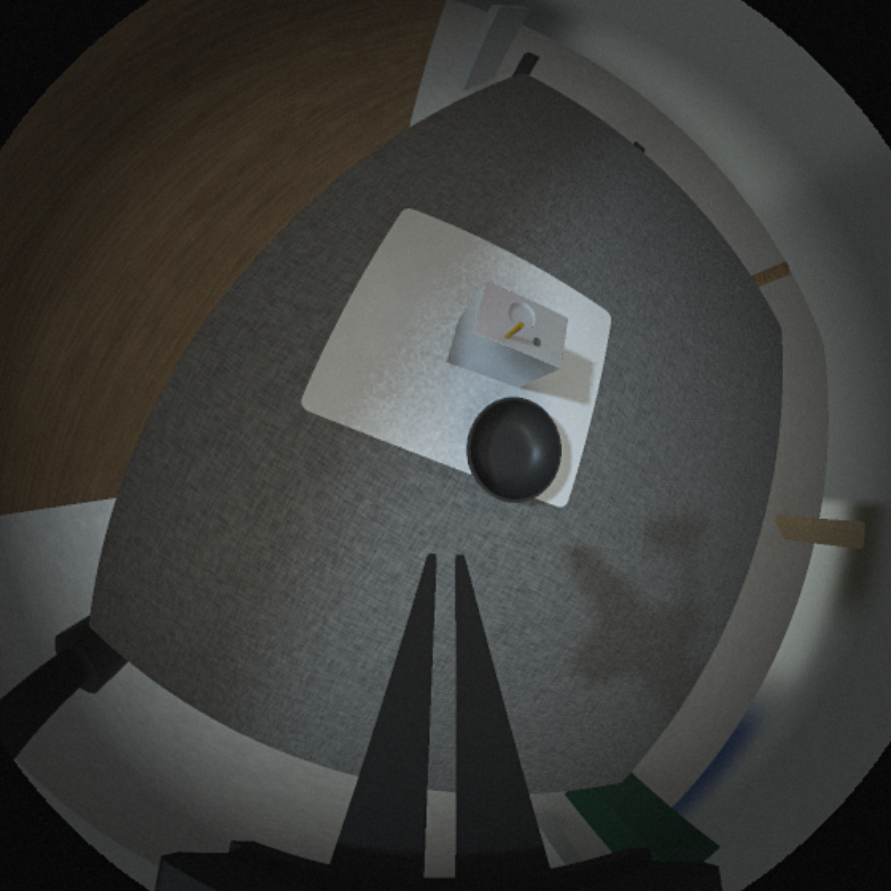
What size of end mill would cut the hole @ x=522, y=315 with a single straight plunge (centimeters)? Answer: 2.4cm
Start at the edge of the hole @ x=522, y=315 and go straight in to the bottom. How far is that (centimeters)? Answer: 0.5cm
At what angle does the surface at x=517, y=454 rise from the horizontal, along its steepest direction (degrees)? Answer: 1 deg
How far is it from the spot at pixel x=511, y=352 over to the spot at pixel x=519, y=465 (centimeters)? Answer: 11.7cm
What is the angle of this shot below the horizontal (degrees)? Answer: 76 deg
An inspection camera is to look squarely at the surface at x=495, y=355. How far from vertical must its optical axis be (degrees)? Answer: 90 deg
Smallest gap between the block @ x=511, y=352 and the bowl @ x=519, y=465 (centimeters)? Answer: 1.8cm
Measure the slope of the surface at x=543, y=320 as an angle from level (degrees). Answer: 2 deg
